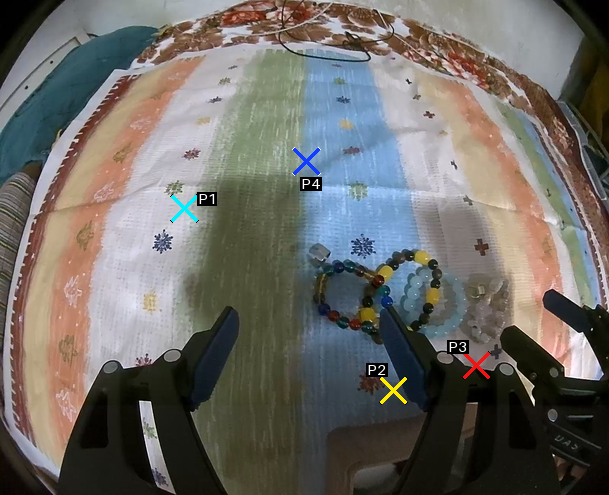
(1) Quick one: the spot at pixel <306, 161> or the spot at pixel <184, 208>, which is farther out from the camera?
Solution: The spot at pixel <306, 161>.
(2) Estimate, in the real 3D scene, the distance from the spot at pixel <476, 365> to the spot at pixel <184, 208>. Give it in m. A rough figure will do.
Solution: Approximately 0.33 metres.
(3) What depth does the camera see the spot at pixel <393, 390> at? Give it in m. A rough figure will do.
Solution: Approximately 0.16 metres.
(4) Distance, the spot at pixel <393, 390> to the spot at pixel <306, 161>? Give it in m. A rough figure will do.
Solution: Approximately 0.24 metres.
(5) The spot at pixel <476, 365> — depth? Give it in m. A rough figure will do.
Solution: Approximately 0.16 metres.
